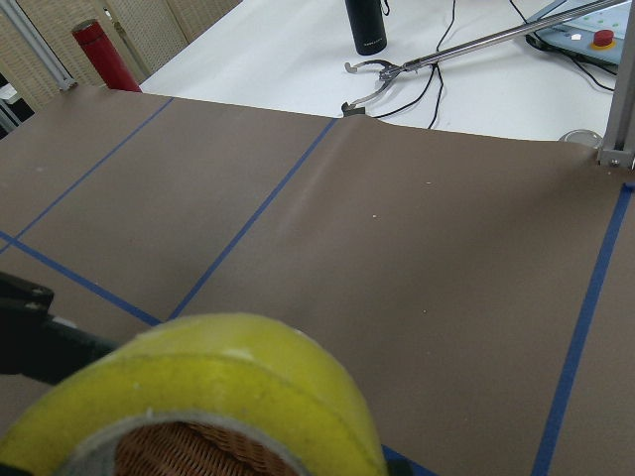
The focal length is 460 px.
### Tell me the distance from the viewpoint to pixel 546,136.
Roughly 70.3 centimeters.

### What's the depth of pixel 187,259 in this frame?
That's 60.2 centimeters.

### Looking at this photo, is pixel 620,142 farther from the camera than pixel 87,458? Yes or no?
yes

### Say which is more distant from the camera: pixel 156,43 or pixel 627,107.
I think pixel 156,43.

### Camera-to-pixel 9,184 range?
Maybe 89.7 centimeters.

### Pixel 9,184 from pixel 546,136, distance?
97.9 centimeters

